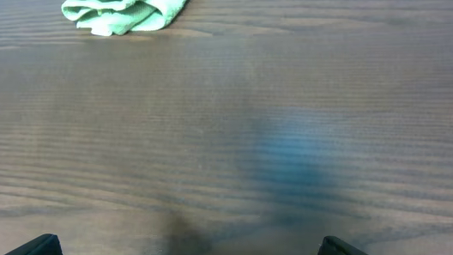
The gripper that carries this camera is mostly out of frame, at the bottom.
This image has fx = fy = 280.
Q1. The green cloth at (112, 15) within 0.1 meters of the fingers' ends?
A) Yes B) No
A1. B

